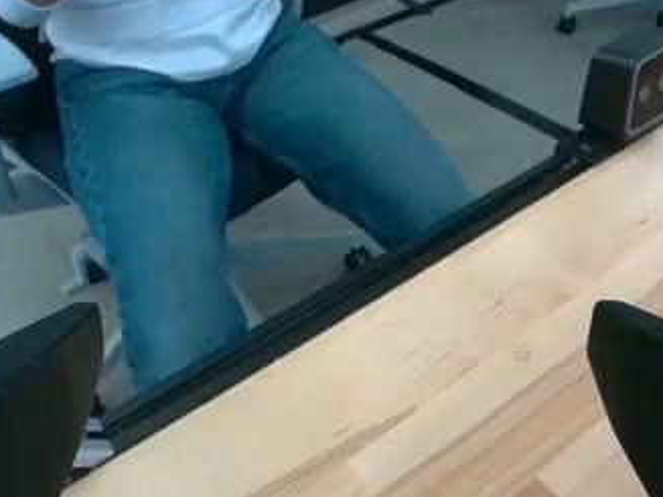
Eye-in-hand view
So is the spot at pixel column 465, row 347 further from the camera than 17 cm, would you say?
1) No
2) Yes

2

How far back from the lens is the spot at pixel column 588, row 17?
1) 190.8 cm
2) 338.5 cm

1

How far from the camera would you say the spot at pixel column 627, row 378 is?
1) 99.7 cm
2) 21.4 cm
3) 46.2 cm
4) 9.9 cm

4

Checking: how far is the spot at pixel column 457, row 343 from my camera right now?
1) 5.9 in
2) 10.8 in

2

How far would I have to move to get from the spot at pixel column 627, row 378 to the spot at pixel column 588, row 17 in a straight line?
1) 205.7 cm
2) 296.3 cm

1

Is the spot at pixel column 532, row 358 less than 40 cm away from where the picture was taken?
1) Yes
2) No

1

